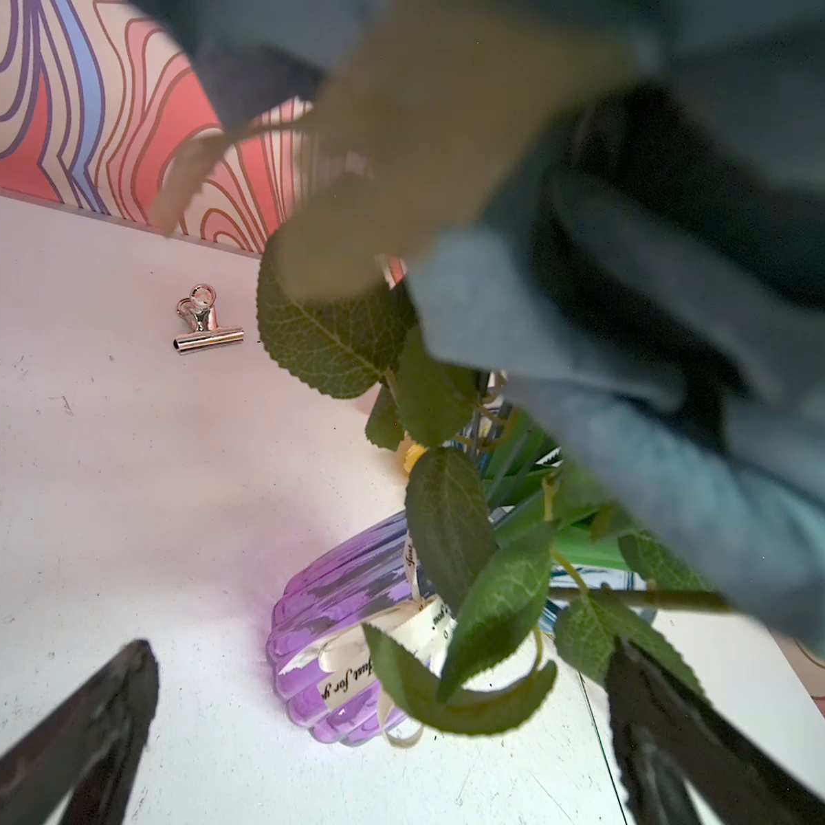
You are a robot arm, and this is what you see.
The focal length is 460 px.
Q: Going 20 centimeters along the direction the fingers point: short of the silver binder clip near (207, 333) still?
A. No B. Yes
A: B. Yes
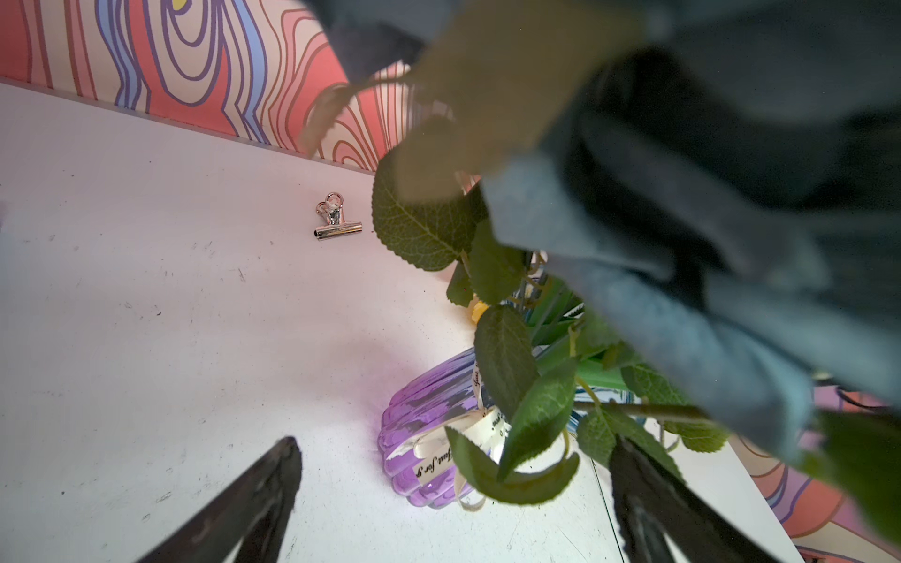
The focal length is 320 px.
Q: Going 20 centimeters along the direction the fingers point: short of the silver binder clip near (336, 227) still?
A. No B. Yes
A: B. Yes
